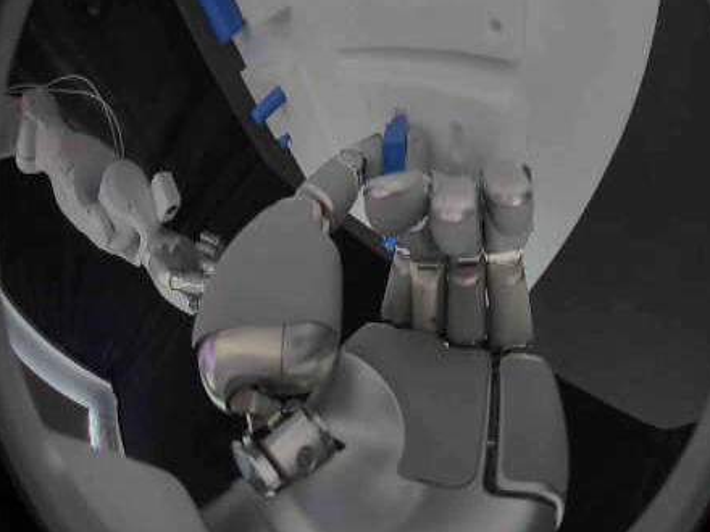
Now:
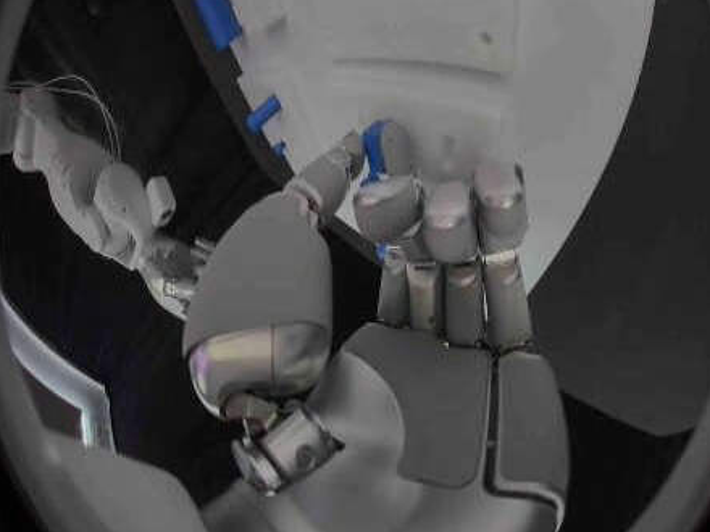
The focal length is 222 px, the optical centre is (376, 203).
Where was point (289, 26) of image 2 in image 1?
[294, 17]
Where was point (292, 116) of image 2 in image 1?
[298, 108]
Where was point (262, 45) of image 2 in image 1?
[266, 38]
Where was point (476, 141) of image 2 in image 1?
[485, 129]
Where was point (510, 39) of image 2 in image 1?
[520, 27]
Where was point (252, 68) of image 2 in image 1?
[256, 61]
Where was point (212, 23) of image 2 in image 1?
[215, 16]
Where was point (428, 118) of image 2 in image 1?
[437, 106]
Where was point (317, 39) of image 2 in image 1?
[323, 29]
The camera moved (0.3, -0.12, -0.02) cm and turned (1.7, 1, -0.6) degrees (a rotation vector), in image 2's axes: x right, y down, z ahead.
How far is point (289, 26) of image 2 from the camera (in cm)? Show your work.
Match in image 1: (294, 17)
Lens distortion: too large to triangulate
Depth by eye ≈ 13.6 cm
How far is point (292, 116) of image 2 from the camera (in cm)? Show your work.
Match in image 1: (298, 108)
Lens distortion: too large to triangulate
Depth by eye ≈ 20.6 cm
